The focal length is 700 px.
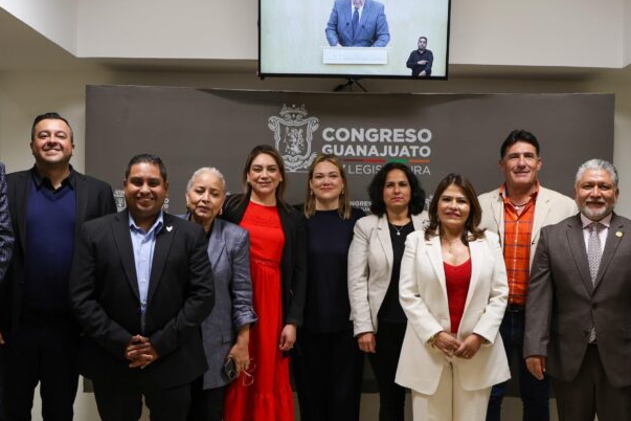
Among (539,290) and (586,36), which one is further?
(586,36)

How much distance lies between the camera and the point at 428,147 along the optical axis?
174 inches

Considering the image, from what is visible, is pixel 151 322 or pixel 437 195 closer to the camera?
pixel 151 322

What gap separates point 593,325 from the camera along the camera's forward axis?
10.4ft

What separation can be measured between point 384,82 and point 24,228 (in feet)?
8.05

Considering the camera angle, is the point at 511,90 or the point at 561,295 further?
the point at 511,90

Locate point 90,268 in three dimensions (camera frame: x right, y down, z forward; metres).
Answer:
(-0.94, 0.24, 2.92)

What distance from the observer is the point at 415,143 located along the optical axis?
4414mm

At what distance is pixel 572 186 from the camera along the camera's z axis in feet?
14.3

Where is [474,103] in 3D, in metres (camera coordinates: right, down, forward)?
(1.01, -0.68, 4.41)

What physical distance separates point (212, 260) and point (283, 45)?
5.09 feet

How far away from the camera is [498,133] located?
14.4 feet

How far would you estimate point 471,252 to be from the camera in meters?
3.35

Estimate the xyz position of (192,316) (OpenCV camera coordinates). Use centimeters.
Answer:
(-52, 45, 295)

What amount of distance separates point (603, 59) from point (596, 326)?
6.34 feet

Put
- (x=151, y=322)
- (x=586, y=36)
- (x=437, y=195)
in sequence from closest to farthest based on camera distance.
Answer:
(x=151, y=322), (x=437, y=195), (x=586, y=36)

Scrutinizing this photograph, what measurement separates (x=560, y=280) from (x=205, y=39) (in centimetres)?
256

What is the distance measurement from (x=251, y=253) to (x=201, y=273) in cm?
65

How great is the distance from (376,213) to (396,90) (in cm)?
115

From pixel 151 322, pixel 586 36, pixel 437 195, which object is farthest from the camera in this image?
pixel 586 36

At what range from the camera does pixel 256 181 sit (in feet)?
12.0

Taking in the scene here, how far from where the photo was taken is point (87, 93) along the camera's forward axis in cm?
441

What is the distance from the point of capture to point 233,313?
3.38 metres
